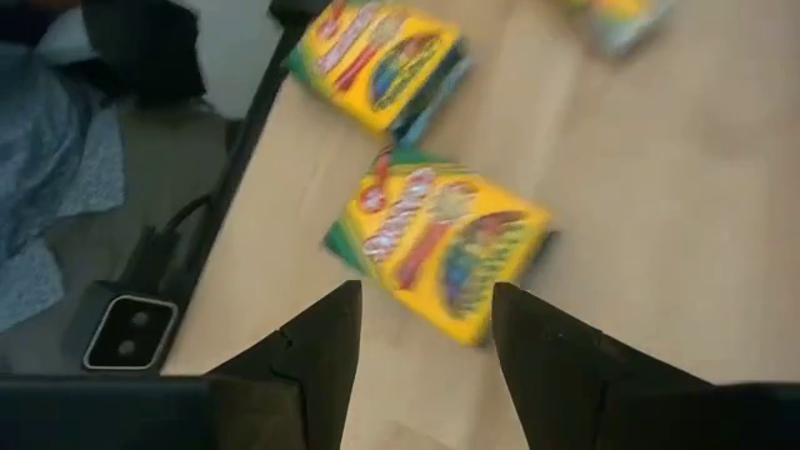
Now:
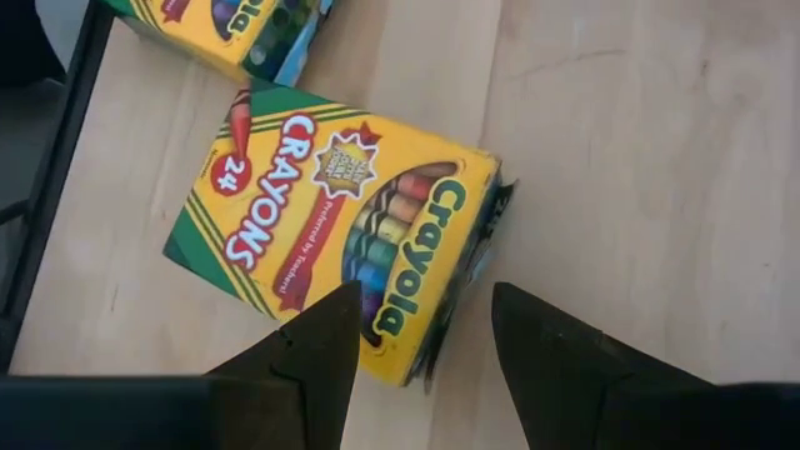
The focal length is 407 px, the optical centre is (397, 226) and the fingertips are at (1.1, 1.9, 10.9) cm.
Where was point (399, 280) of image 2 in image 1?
[476, 280]
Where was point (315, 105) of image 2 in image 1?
[436, 163]
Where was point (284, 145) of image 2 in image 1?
[411, 186]
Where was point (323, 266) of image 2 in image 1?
[427, 266]
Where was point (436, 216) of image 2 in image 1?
[507, 244]
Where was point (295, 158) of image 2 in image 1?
[418, 195]
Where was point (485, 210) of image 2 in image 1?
[537, 245]
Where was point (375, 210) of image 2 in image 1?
[465, 236]
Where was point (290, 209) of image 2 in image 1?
[411, 227]
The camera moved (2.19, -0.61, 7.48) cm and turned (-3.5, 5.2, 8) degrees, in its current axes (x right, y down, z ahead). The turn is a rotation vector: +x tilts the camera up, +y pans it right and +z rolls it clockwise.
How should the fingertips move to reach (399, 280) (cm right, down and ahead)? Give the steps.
In image 1: (476, 280)
Lens distortion: small
Without the rotation = (476, 280) rotated by (3.5, -5.2, -8) degrees = (443, 246)
Disparity in x = 443 - 399 = 44 px
Pixels from centre = 443 - 397 = 46 px
Depth = (focal length * move right - pixels from centre * move ahead) / disparity = (407 * 2.19 - 46 * 7.48) / 44 = (891.33 - 344.08) / 44 = 547.25 / 44 = 12.4 cm
Right of the camera = (x - centre x) * depth / focal length = (399 - 397) * 12.4 / 407 = 0.1 cm
Down from the camera = (y - centre y) * depth / focal length = (280 - 226) * 12.4 / 407 = 1.6 cm
From the fingertips = (right, down, depth) - fingertips = (0.1, 1.6, 12.4) - (1.1, 1.9, 10.9) = (-1.0, -0.3, 1.5) cm
Between the fingers? maybe
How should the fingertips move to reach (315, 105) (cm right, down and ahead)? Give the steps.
In image 1: (436, 163)
Lens distortion: small
Without the rotation = (436, 163) rotated by (3.5, -5.2, -8) degrees = (388, 135)
Disparity in x = 388 - 315 = 73 px
Pixels from centre = 388 - 397 = -9 px
Depth = (focal length * move right - pixels from centre * move ahead) / disparity = (407 * 2.19 - (-9) * 7.48) / 73 = (891.33 - (-67.32)) / 73 = 958.65 / 73 = 13.1 cm
Right of the camera = (x - centre x) * depth / focal length = (315 - 397) * 13.1 / 407 = -2.6 cm
Down from the camera = (y - centre y) * depth / focal length = (105 - 226) * 13.1 / 407 = -3.9 cm
From the fingertips = (right, down, depth) - fingertips = (-2.6, -3.9, 13.1) - (1.1, 1.9, 10.9) = (-3.7, -5.8, 2.2) cm
Between the fingers? no
